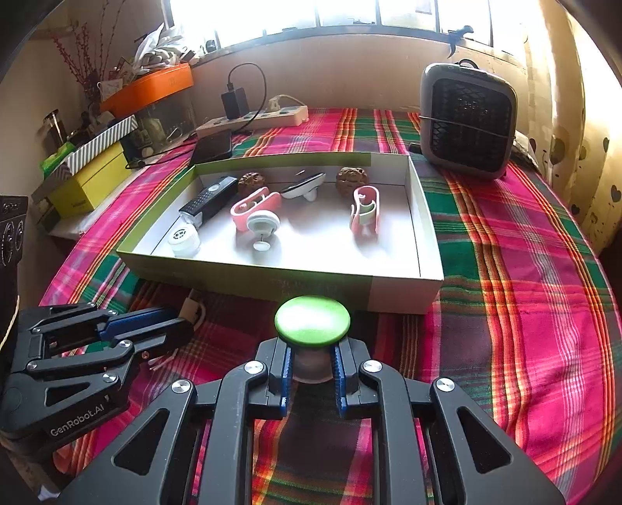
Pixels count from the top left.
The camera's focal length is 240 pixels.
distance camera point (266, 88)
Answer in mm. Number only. 485
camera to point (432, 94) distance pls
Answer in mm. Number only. 187
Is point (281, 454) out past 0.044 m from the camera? Yes.
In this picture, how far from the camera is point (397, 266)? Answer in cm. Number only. 15.9
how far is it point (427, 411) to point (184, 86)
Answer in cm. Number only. 74.6
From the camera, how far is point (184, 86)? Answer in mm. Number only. 446
